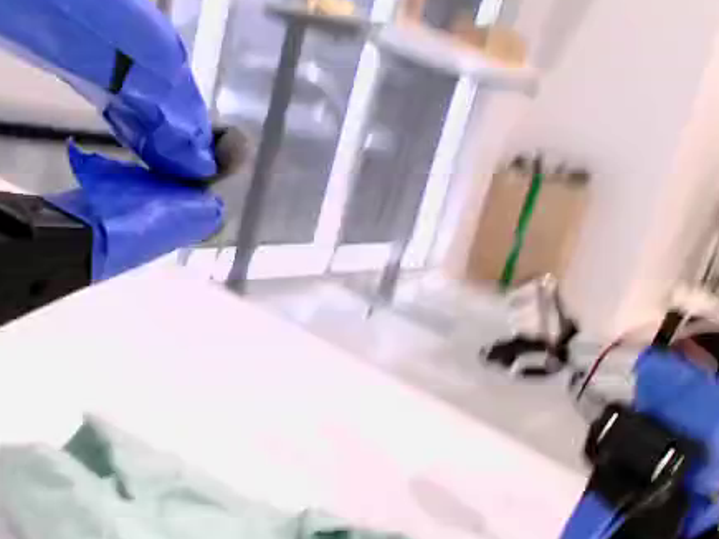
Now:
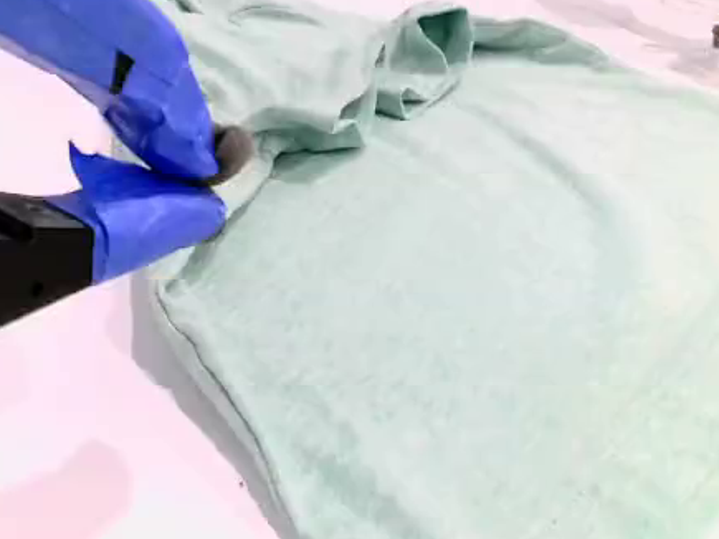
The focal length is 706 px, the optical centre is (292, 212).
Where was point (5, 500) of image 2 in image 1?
out of view
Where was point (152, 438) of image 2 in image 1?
out of view
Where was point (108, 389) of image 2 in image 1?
out of view
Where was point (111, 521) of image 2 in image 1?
out of view
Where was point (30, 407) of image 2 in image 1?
out of view
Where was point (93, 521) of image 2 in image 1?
out of view
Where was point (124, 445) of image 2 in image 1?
out of view
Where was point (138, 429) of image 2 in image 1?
out of view
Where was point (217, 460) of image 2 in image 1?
out of view
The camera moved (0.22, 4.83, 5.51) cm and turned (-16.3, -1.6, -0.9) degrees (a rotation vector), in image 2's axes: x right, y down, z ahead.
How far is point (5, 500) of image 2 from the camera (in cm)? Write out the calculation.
In image 1: out of view, so can't triangulate
Depth ≈ 14.0 cm
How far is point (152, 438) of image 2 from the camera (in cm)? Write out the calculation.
In image 1: out of view, so can't triangulate
Depth ≈ 15.4 cm
